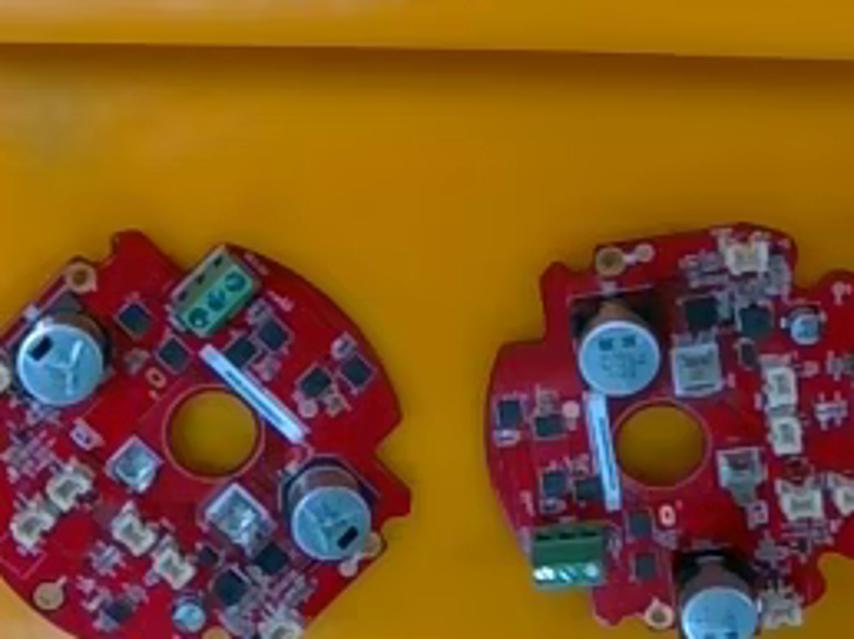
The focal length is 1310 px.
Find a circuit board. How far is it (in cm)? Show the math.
Pixel: (81, 491)
Edge pixels: (30, 603), (330, 303)
Span in pixels = √((330 − 30)² + (603 − 303)²) = 424 px
Physical span ≈ 9.1 cm
Depth = focal length × physical span / span in pixels = 1310 × 9.1 / 424 = 28.1 cm
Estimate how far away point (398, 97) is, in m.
0.26
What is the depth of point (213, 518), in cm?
27.8
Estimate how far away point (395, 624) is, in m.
0.30
